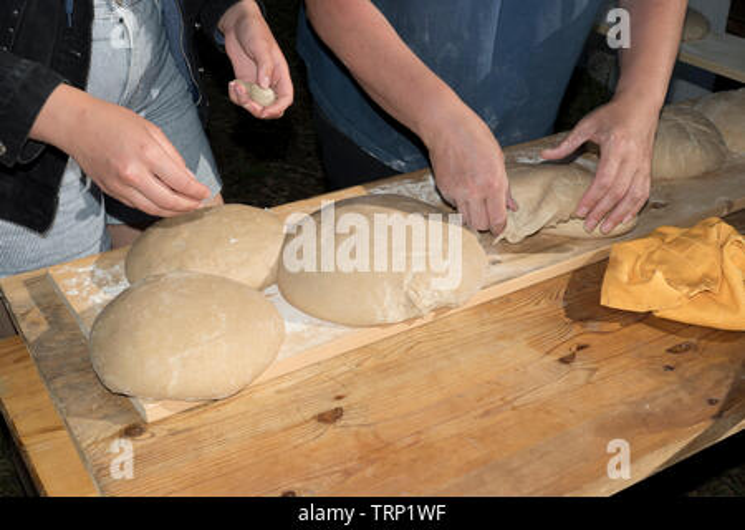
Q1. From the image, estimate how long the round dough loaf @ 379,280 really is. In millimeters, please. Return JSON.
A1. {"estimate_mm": 230}

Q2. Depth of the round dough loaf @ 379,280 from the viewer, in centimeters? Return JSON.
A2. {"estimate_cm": 118.4}

